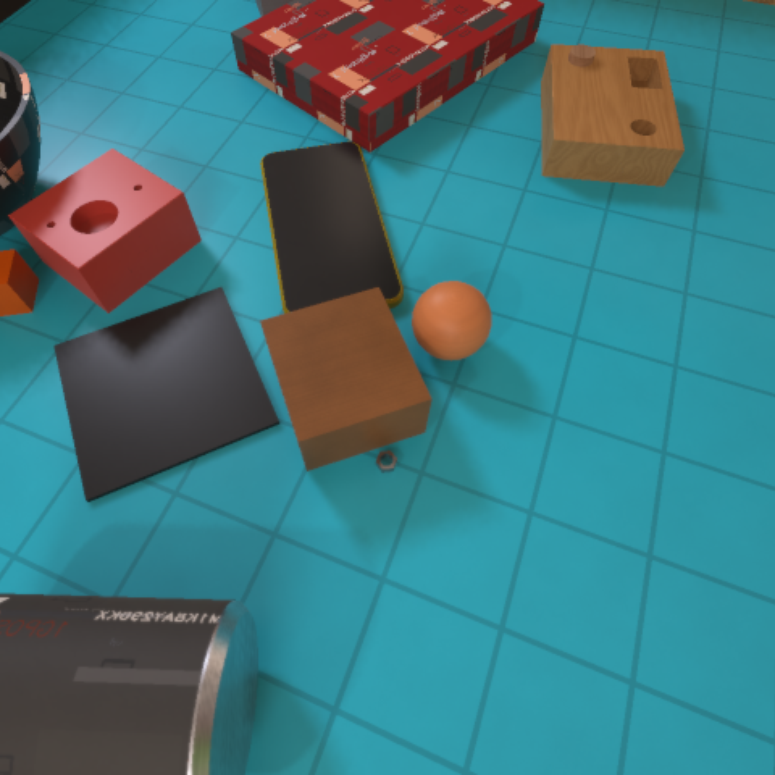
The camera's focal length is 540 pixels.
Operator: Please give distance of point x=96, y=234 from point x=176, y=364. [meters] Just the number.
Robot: 0.087
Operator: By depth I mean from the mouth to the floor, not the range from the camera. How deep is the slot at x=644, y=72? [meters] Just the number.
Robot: 0.017
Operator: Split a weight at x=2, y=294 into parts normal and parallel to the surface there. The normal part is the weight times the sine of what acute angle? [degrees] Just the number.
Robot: 0
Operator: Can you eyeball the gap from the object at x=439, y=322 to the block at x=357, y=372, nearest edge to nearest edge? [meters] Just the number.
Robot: 0.012
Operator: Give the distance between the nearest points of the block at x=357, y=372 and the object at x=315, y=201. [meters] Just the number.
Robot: 0.011
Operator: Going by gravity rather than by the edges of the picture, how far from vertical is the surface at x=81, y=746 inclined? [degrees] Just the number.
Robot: 75
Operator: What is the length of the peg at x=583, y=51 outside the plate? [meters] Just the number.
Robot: 0.006
